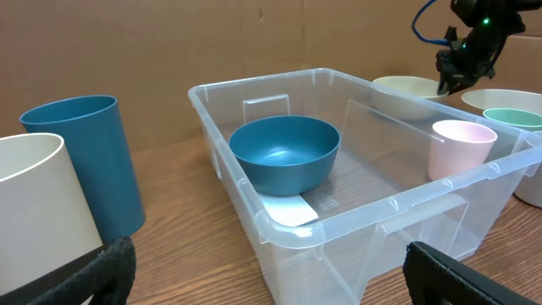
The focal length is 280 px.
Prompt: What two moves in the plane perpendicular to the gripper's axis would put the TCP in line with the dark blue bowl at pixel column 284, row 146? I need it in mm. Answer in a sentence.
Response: Move the gripper 22 millimetres to the right and 133 millimetres down.

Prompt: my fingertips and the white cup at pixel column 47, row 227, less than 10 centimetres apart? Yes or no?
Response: no

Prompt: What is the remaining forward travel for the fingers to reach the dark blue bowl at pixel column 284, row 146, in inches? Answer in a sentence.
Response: In the gripper's forward direction, the gap from the tips to the dark blue bowl at pixel column 284, row 146 measures 14.7 inches.

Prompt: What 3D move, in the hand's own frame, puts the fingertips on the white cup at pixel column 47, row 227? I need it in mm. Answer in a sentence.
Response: You'd move 169 millimetres to the left, 68 millimetres down and 88 millimetres forward.

